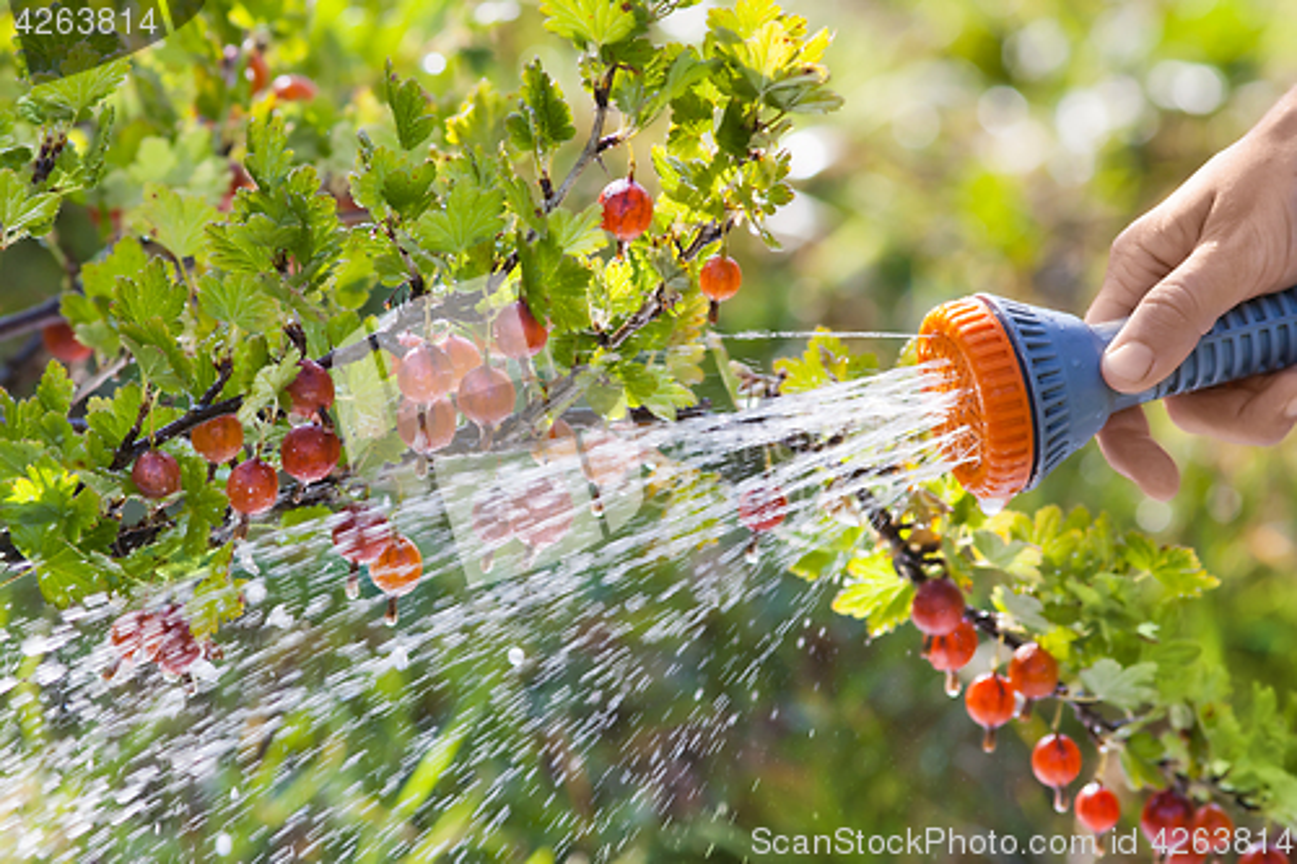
Which is more close to camera, the twig near (574, 172) or the orange nozzle head near (981, 398)?
Answer: The twig
I'd like the real length of the orange nozzle head near (981, 398), please. Report lengths in centimetres.
Answer: Roughly 5 cm
What is the maximum extent of the red gooseberry near (359, 540)? Report lengths in centimetres.
Answer: Roughly 2 cm
What distance separates the red gooseberry near (359, 540) from the twig near (574, 172)? Report lengths in centimetres.
Answer: Roughly 11 cm
